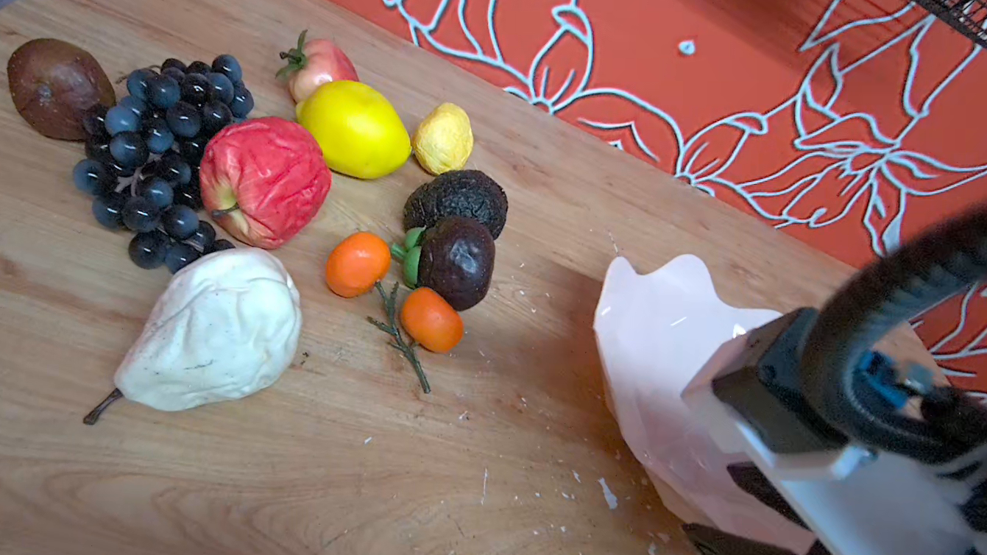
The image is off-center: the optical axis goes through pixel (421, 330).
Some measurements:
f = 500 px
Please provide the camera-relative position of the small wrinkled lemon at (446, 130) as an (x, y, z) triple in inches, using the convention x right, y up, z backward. (0.3, 5.8, -16.5)
